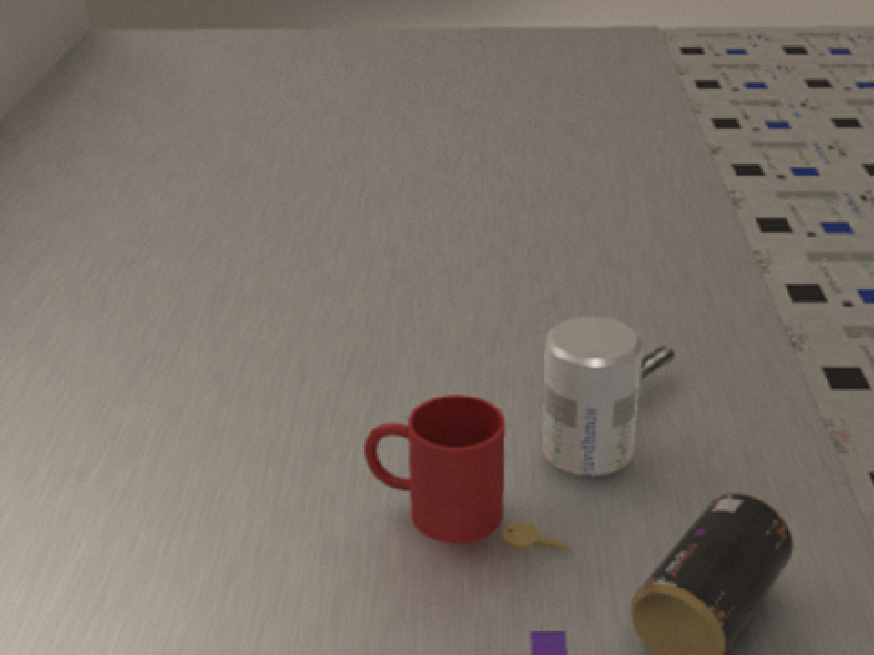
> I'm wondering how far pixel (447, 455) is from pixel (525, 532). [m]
0.096
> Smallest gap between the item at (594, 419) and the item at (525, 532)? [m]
0.072
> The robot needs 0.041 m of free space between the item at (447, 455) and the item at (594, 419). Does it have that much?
Yes.
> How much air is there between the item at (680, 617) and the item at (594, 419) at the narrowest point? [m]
0.107
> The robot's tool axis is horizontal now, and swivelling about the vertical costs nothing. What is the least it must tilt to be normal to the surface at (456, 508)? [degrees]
0
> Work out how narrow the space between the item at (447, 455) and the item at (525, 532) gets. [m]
0.006
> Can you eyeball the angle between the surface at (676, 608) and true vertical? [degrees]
1
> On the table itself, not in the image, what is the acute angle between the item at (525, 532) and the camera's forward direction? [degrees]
86
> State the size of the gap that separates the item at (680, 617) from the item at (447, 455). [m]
0.137
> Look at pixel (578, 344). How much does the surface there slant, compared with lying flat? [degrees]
0
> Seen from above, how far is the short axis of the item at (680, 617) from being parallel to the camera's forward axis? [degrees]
55
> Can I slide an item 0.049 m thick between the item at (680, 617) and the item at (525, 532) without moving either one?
Yes.
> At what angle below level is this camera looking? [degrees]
30
